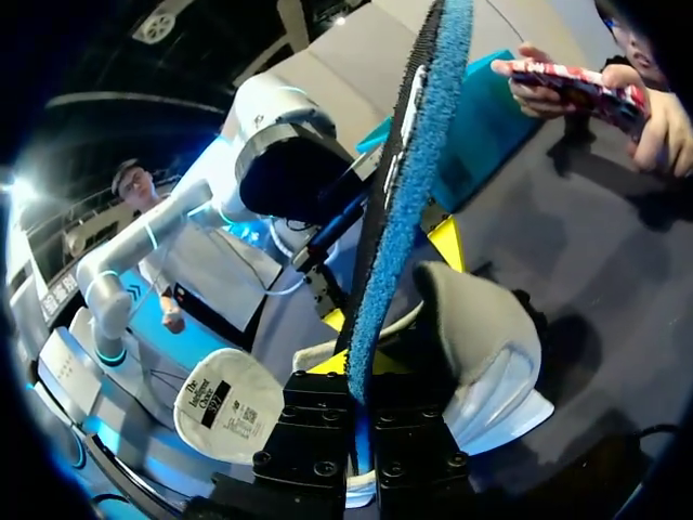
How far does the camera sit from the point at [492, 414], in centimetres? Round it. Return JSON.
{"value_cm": 7}

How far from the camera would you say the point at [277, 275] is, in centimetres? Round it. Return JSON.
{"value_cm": 99}

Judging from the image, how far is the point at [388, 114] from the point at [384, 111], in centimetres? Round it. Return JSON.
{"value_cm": 4}

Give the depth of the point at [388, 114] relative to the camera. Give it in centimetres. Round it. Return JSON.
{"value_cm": 168}

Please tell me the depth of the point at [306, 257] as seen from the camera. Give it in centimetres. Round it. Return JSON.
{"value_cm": 20}

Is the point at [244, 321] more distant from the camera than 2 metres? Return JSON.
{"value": false}

